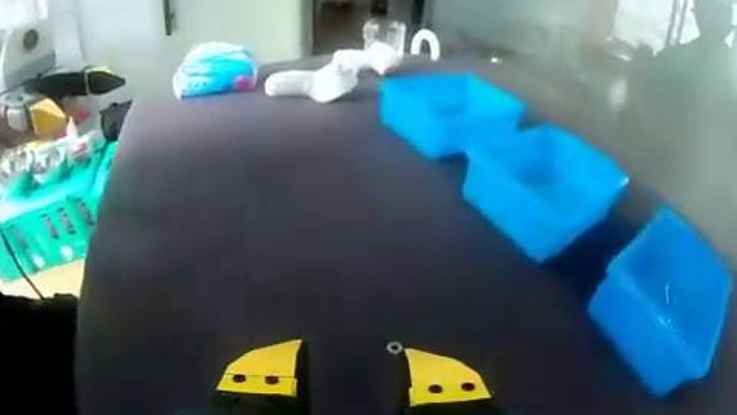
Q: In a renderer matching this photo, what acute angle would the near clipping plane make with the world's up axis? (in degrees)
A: Around 41 degrees
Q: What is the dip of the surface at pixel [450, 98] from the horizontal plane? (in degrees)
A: Around 68 degrees
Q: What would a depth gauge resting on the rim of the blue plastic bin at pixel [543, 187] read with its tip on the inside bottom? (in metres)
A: Around 0.05 meters
